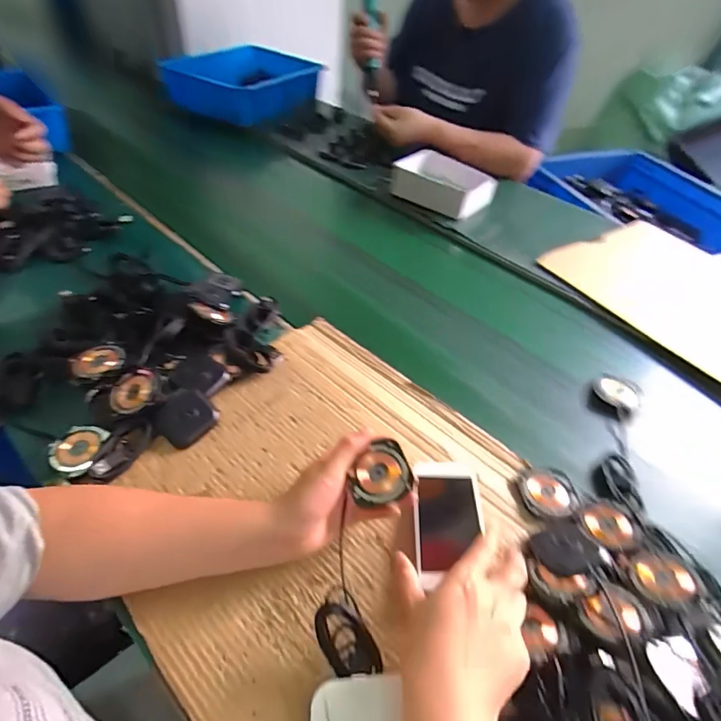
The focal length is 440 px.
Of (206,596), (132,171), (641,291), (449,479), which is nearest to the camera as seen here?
(206,596)

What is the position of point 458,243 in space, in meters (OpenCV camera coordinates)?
(0.189, -0.224, 0.853)

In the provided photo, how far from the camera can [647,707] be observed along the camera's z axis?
307 millimetres

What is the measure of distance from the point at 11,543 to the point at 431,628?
0.32 metres

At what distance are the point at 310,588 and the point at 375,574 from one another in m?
0.06

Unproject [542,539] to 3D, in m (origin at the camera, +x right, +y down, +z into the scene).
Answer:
(0.179, 0.177, 0.437)

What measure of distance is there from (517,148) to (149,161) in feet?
2.76

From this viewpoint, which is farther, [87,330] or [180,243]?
[180,243]

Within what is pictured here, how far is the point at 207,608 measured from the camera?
38.2cm

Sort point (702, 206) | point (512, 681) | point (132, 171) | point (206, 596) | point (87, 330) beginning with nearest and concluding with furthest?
point (512, 681) → point (206, 596) → point (87, 330) → point (132, 171) → point (702, 206)

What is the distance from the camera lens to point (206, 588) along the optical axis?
39.2 cm

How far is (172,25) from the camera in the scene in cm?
140.0

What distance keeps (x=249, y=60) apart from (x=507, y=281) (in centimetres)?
110.7

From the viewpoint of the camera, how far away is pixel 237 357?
0.56 m

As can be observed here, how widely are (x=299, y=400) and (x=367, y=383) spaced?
94mm

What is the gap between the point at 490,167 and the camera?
1074mm

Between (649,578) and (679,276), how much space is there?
0.70 m

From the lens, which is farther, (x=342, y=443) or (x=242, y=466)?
(x=242, y=466)

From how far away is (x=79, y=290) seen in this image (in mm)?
655

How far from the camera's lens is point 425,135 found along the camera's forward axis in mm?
1055

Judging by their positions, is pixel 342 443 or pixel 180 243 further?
pixel 180 243

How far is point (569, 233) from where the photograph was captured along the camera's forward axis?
0.89 meters

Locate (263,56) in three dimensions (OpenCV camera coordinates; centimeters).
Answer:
(-29.1, -91.4, 133.5)
